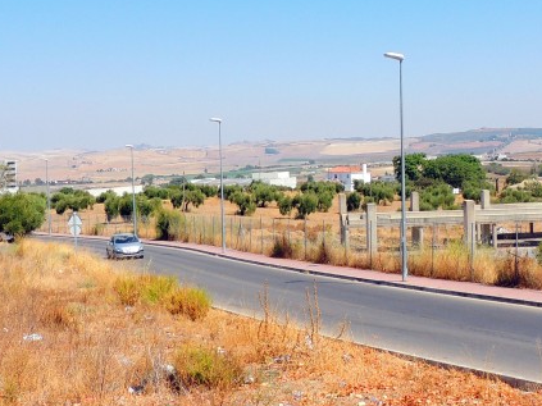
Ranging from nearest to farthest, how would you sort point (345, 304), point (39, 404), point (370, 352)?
point (39, 404)
point (370, 352)
point (345, 304)

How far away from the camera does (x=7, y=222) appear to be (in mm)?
52302

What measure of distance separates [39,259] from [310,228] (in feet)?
87.7

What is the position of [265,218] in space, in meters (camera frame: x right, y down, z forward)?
(-0.35, 1.23, 73.30)

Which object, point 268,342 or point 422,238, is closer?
point 268,342

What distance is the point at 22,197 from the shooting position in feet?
176

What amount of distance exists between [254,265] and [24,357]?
82.7 ft

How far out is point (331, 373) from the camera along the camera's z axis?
1407 cm

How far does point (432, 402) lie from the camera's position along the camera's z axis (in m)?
12.2

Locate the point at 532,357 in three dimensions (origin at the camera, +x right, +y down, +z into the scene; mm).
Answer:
(4418, 2619, 15230)

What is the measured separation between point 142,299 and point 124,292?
1473mm

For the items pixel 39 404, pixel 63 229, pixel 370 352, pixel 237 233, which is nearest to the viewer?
pixel 39 404

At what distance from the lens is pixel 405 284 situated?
28.4 m

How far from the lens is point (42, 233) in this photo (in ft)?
229

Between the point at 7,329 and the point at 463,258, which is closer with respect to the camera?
the point at 7,329

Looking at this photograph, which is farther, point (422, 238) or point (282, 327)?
point (422, 238)

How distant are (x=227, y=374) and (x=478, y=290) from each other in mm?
14129

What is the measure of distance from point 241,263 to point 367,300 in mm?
16080

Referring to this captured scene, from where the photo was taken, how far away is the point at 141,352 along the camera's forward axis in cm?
1551

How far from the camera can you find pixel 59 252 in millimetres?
38751

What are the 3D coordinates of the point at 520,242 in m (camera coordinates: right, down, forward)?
(12.01, 1.92, 43.14)

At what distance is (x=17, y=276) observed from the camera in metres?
29.5

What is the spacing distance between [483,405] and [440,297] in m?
13.8
